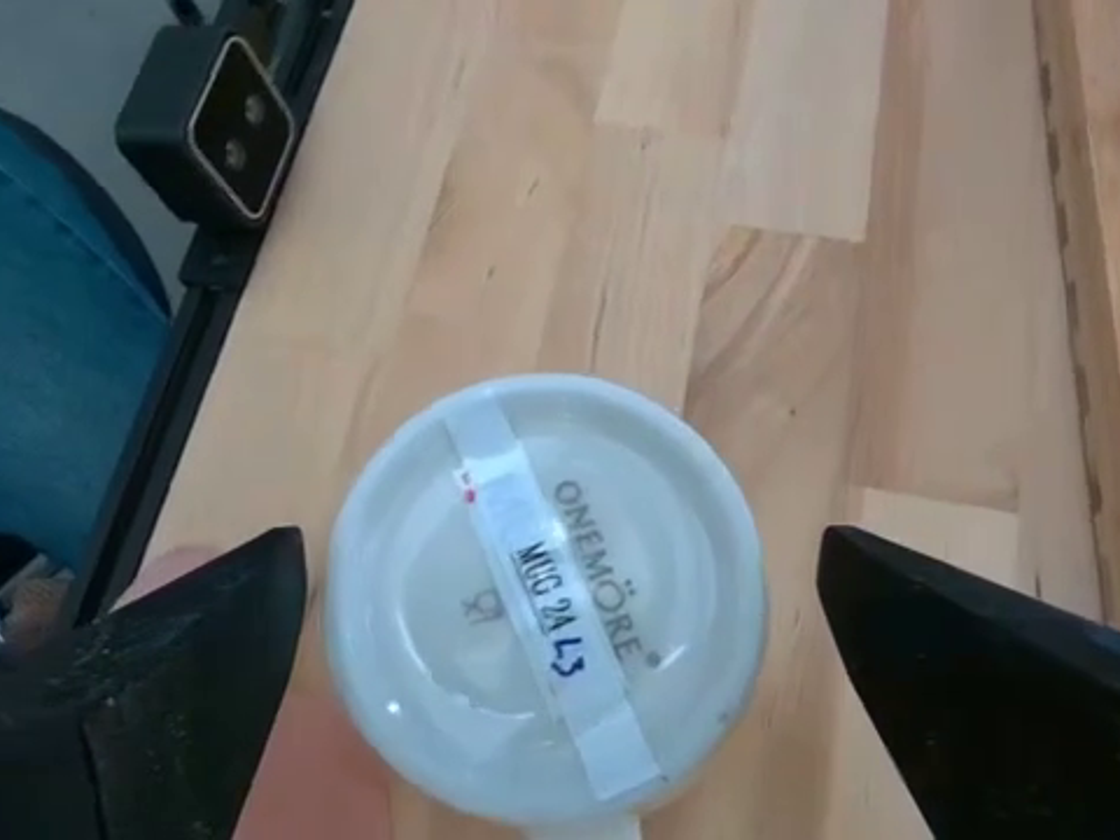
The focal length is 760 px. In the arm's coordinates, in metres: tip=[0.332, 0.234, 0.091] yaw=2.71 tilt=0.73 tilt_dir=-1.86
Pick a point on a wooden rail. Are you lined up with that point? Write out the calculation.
Wooden rail: at (1100, 304)
Going straight down, the gripper lands at: (574, 552)
Error right in the picture ≈ 0.142 m
Error up in the picture ≈ 0.082 m
Picture right, in the arm's axes = (cos(yaw), sin(yaw)) = (cos(2.71), sin(2.71)) = (-0.908, 0.418)
Picture up, in the arm's axes = (-sin(yaw), cos(yaw)) = (-0.418, -0.908)
Move = error right × picture right + error up × picture up = 0.142 × (-0.908, 0.418) + 0.082 × (-0.418, -0.908) = (-0.163, -0.015) m
New position = tip + move = (0.332, 0.234) + (-0.163, -0.015) = (0.169, 0.219) m
Distance to move = √((-0.163)² + (-0.015)²) = 0.164 m
Lined up (within 0.02 m)? 0.164 ≥ 0.02, so no
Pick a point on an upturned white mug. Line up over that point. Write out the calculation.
Upturned white mug: at (549, 593)
Going straight down, the gripper lands at: (574, 552)
Error right in the picture ≈ -0.004 m
Error up in the picture ≈ -0.006 m
Picture right, in the arm's axes = (cos(yaw), sin(yaw)) = (cos(2.71), sin(2.71)) = (-0.908, 0.418)
Picture up, in the arm's axes = (-sin(yaw), cos(yaw)) = (-0.418, -0.908)
Move = error right × picture right + error up × picture up = -0.004 × (-0.908, 0.418) + (-0.006) × (-0.418, -0.908) = (0.006, 0.004) m
New position = tip + move = (0.332, 0.234) + (0.006, 0.004) = (0.338, 0.238) m
Distance to move = √(0.006² + 0.004²) = 0.007 m
Lined up already (within 0.02 m)? 0.007 < 0.02, so yes
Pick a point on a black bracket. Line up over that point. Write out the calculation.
Black bracket: at (239, 106)
Going straight down, the gripper lands at: (574, 552)
Error right in the picture ≈ -0.102 m
Error up in the picture ≈ 0.154 m
Picture right, in the arm's axes = (cos(yaw), sin(yaw)) = (cos(2.71), sin(2.71)) = (-0.908, 0.418)
Picture up, in the arm's axes = (-sin(yaw), cos(yaw)) = (-0.418, -0.908)
Move = error right × picture right + error up × picture up = -0.102 × (-0.908, 0.418) + 0.154 × (-0.418, -0.908) = (0.028, -0.182) m
New position = tip + move = (0.332, 0.234) + (0.028, -0.182) = (0.360, 0.052) m
Distance to move = √(0.028² + (-0.182)²) = 0.184 m
Lined up already (within 0.02 m)? 0.184 ≥ 0.02, so no
